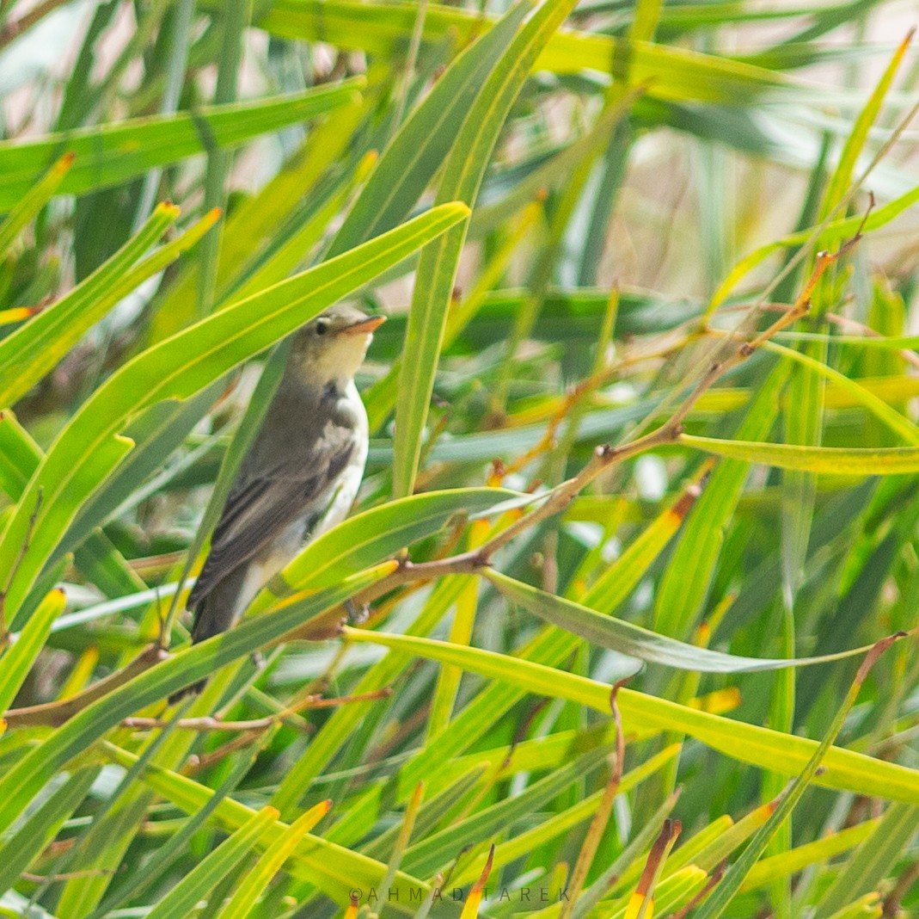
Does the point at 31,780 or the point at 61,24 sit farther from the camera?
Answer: point at 61,24
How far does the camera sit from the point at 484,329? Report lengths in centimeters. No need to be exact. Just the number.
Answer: 59
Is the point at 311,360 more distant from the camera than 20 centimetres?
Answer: yes
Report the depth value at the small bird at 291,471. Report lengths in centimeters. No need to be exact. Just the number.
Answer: 55
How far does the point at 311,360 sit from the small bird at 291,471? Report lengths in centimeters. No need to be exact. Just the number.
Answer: 4
